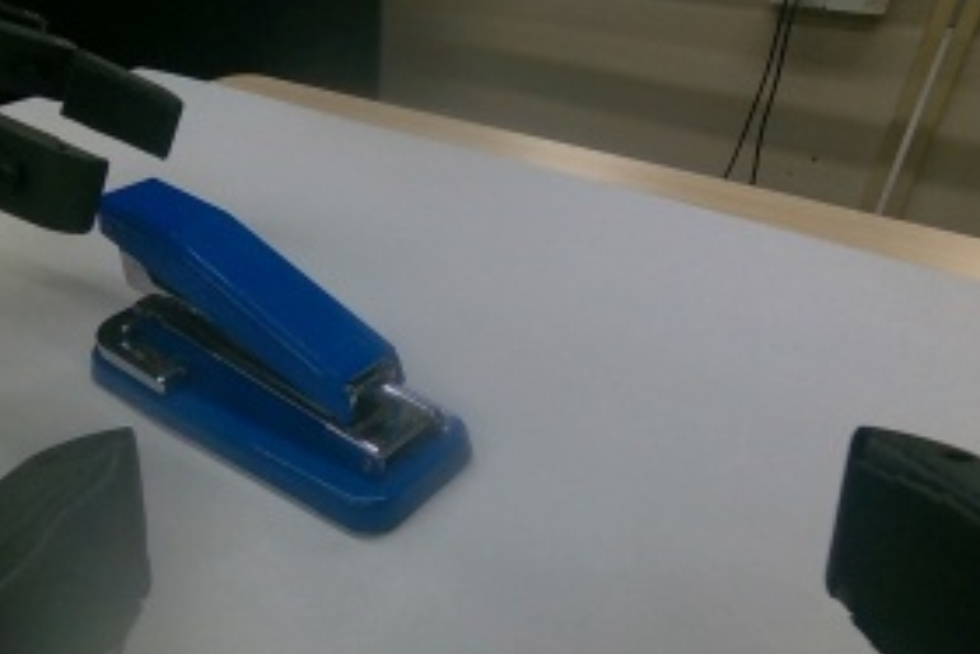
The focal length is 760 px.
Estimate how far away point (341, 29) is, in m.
1.21
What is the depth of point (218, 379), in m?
0.23
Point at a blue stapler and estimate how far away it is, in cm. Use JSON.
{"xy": [236, 354], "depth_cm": 23.0}
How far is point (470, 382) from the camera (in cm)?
25.8
